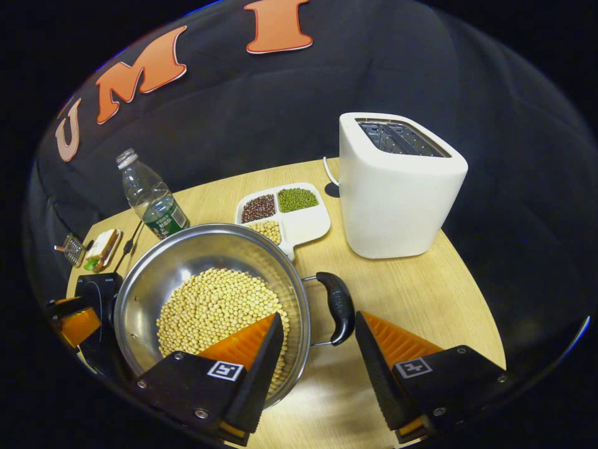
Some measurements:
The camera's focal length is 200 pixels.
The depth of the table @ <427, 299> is 19.7 cm.
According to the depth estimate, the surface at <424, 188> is 16.1 cm from the camera.
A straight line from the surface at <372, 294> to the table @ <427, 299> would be 7.5 cm long.
